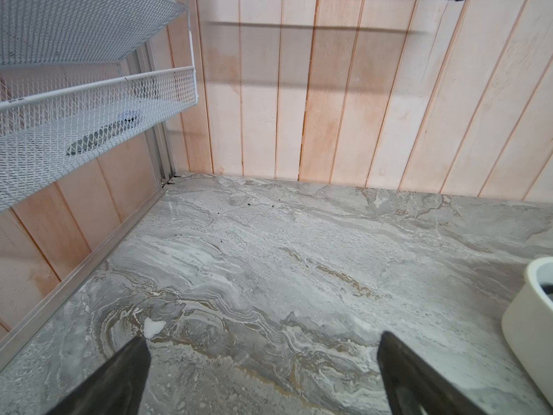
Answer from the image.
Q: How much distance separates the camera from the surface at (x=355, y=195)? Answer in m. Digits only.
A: 0.415
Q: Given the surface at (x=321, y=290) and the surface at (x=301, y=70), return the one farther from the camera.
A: surface at (x=301, y=70)
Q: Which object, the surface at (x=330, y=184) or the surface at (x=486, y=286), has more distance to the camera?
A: surface at (x=330, y=184)
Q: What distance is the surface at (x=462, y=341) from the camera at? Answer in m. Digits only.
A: 0.219
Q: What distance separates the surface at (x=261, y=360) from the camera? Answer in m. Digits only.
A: 0.196
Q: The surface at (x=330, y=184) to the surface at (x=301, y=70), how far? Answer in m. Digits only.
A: 0.188
